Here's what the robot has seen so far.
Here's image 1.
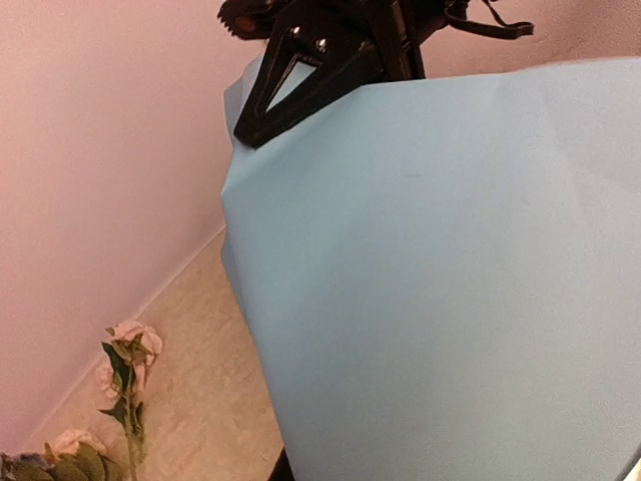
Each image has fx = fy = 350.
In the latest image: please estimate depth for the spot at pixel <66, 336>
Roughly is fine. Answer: 50 centimeters
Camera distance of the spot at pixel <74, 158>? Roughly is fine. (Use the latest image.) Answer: 48 centimeters
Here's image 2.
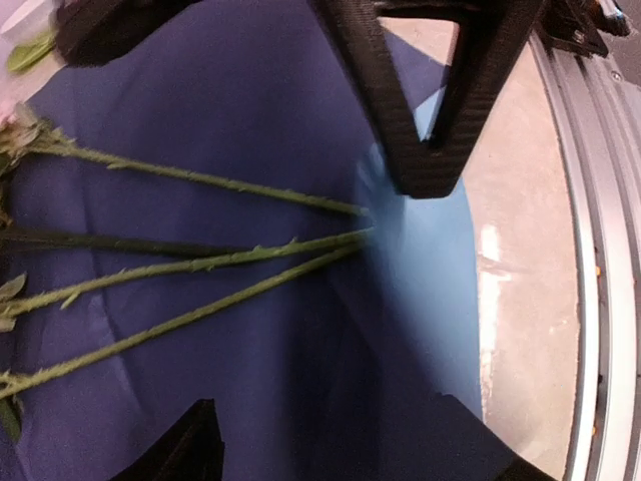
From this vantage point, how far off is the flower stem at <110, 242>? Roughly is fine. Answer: 19 centimeters
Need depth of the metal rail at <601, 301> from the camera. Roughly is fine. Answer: 15 centimeters
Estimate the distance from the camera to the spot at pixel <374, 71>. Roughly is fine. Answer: 8 centimeters
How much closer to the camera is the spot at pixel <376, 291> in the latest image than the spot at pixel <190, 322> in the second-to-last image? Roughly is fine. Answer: 32 centimeters
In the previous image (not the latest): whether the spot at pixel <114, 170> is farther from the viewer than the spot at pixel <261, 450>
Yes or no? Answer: Yes
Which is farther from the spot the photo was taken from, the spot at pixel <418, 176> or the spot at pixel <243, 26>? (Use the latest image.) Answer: The spot at pixel <243, 26>
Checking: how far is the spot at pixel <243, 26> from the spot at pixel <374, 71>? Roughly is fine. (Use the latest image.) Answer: 25 centimeters
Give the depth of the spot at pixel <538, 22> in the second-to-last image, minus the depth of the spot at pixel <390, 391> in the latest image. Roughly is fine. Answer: 25 centimeters
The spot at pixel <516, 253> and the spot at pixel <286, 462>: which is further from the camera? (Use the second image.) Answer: The spot at pixel <516, 253>
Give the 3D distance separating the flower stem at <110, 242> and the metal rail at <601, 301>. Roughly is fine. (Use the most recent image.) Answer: 29 centimeters
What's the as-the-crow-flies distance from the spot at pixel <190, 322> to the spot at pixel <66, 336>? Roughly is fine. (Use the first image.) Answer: 27 centimeters
